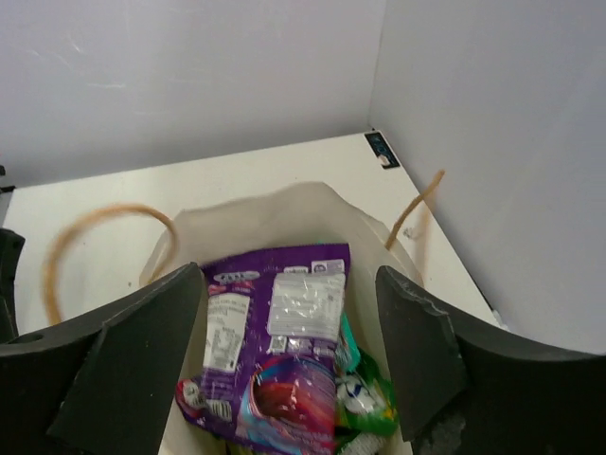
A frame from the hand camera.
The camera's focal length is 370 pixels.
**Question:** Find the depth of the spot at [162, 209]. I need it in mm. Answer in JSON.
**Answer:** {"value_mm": 632}

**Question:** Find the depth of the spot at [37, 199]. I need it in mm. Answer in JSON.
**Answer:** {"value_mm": 645}

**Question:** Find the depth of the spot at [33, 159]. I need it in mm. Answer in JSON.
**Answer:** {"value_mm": 665}

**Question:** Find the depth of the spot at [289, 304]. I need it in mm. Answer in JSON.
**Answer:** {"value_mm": 294}

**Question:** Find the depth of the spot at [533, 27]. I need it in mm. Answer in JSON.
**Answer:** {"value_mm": 373}

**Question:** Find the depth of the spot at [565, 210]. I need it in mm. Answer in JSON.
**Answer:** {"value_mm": 381}

